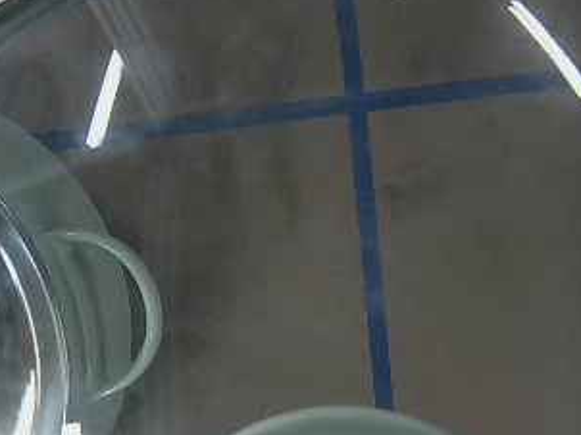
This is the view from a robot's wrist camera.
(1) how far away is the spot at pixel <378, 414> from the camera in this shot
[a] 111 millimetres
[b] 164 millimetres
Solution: [a]
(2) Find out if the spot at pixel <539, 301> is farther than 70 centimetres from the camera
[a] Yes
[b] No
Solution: [b]
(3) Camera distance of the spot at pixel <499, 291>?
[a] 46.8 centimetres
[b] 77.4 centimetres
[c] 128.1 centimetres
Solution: [a]
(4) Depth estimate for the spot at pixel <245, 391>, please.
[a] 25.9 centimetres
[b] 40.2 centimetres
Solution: [b]
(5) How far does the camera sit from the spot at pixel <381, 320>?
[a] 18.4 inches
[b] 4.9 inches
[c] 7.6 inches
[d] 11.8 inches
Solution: [a]
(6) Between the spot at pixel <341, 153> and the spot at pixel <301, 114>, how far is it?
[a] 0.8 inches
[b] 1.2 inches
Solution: [b]
